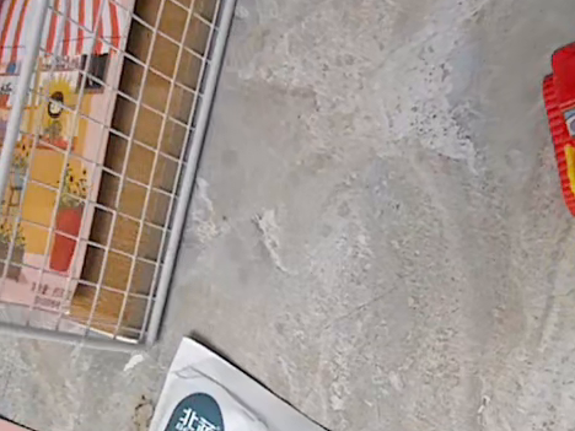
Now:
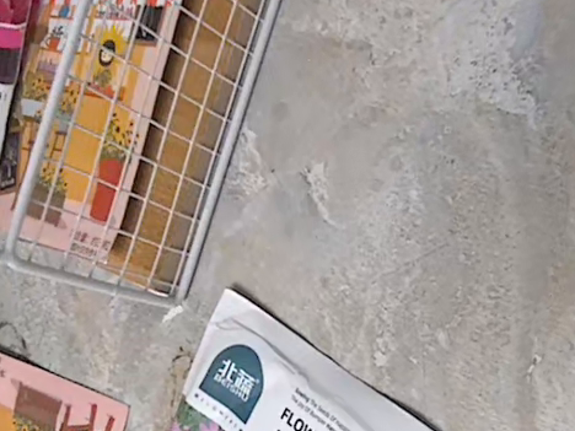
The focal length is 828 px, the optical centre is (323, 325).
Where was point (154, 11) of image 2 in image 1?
[99, 59]
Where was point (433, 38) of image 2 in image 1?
[373, 85]
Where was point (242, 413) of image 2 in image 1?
out of view
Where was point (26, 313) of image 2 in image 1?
out of view
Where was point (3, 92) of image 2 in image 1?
out of view
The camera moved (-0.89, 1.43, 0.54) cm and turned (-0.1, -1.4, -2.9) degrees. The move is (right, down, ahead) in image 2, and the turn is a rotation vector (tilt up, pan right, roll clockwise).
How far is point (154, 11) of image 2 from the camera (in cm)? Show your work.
In image 1: (99, 59)
Lens distortion: small, but non-square pixels can throw off triangulation
Depth by eye ≈ 34.1 cm
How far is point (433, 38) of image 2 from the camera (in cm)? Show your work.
In image 1: (373, 85)
Lens distortion: small, but non-square pixels can throw off triangulation
Depth by eye ≈ 29.0 cm
